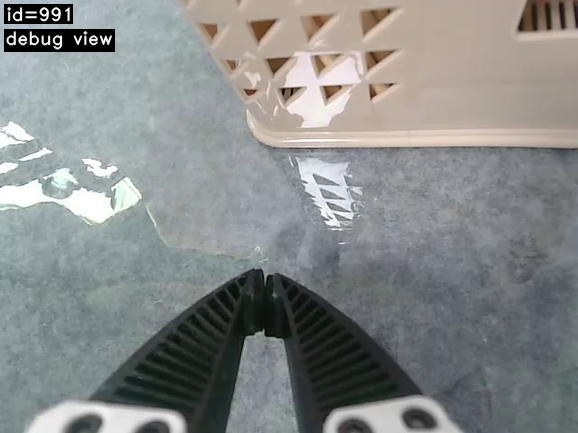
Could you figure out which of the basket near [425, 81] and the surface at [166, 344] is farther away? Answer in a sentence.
Comparing the basket near [425, 81] with the surface at [166, 344], the object at greater depth is the basket near [425, 81].
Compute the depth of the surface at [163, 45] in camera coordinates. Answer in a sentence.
The camera is separated from the surface at [163, 45] by 22.0 centimetres.
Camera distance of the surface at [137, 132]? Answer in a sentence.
The distance from the camera to the surface at [137, 132] is 20.3 centimetres.
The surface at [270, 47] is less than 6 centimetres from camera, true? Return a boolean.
False
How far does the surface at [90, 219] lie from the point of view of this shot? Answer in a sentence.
From the viewpoint of this photo, the surface at [90, 219] is 19.3 centimetres away.
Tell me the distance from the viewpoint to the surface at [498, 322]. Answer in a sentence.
In this image, the depth of the surface at [498, 322] is roughly 14.0 centimetres.
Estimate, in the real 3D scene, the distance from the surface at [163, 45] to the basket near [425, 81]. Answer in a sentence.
The surface at [163, 45] and the basket near [425, 81] sit about 15.2 centimetres from each other.
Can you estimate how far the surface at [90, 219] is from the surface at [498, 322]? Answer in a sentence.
The distance separating the surface at [498, 322] and the surface at [90, 219] is roughly 17.8 centimetres.
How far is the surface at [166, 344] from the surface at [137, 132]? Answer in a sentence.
distance from the surface at [166, 344] to the surface at [137, 132] is roughly 13.9 centimetres
